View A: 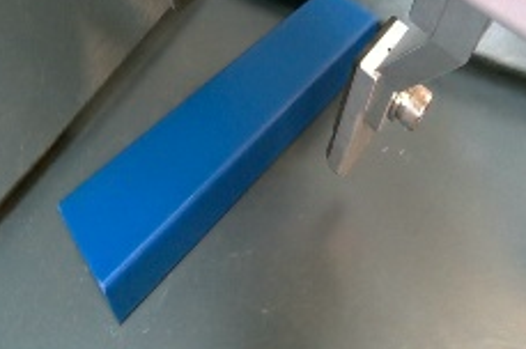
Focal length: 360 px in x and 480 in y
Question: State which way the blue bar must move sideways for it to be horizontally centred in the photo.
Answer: right

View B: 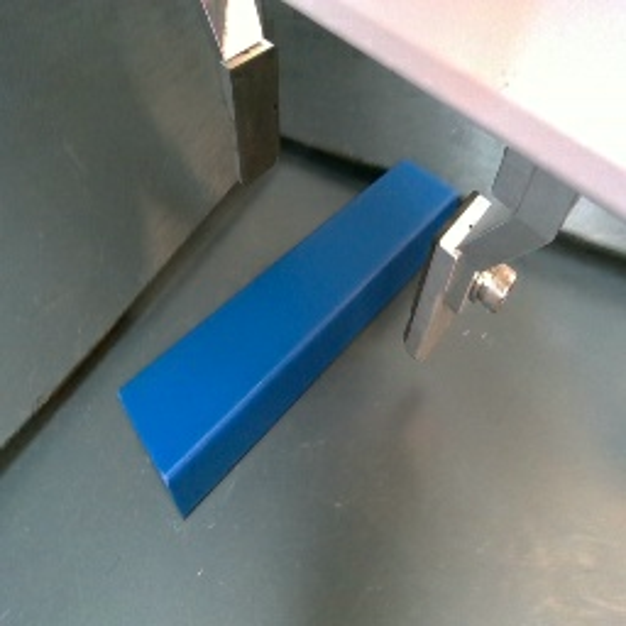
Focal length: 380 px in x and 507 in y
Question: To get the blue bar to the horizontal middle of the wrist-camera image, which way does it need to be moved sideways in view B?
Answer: right

